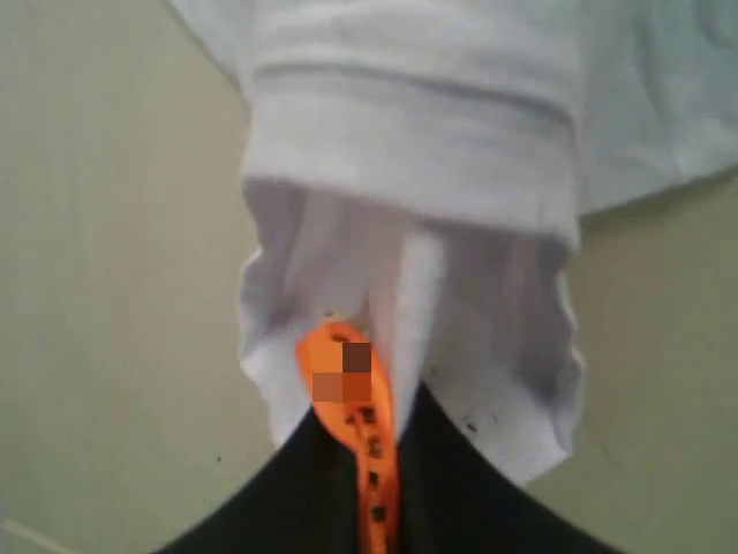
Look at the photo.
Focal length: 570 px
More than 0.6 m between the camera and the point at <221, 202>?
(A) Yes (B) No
B
